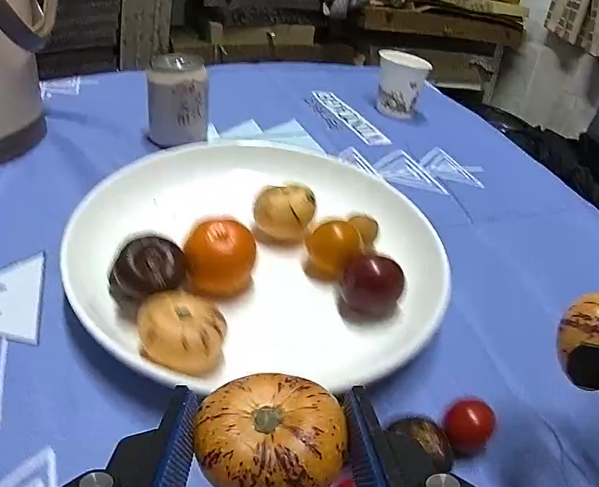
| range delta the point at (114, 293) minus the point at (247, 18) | -108 cm |
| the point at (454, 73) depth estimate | 157 cm |
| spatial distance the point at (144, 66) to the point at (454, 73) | 111 cm |
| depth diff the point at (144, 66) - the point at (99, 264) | 108 cm |
